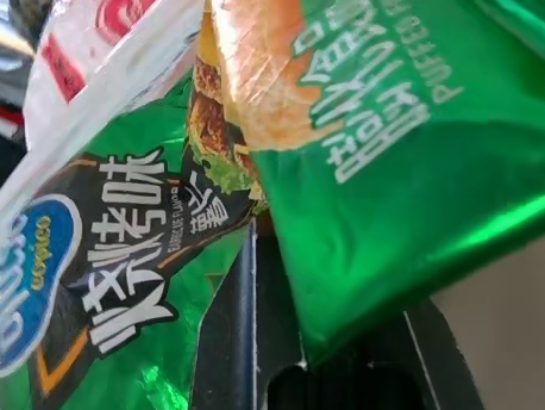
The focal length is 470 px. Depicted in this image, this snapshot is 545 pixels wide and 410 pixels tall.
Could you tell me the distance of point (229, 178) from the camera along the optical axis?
10.1 centimetres

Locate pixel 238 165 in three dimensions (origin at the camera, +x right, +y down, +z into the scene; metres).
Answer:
(-0.007, -0.008, 0.098)

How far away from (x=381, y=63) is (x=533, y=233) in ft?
0.099

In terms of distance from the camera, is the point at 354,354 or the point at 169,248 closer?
the point at 354,354

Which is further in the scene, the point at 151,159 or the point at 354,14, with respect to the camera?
the point at 151,159

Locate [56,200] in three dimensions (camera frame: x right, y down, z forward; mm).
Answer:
(-59, -1, 125)

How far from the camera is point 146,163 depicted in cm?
11.9

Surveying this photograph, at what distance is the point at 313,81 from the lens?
6.6cm

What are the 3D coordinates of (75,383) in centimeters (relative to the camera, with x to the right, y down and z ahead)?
(-4.0, 3.6, 9.6)

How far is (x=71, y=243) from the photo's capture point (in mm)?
113

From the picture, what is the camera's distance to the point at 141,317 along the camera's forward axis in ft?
0.316

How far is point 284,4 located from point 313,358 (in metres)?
0.056

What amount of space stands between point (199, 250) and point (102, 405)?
1.39 inches

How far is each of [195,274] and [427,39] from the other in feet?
0.207

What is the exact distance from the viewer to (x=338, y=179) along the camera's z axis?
0.200 feet

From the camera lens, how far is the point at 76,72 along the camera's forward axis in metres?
0.249

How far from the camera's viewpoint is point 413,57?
0.196 ft

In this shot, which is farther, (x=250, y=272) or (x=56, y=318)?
(x=56, y=318)

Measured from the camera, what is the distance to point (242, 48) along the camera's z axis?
8.3cm

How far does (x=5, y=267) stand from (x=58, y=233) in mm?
20
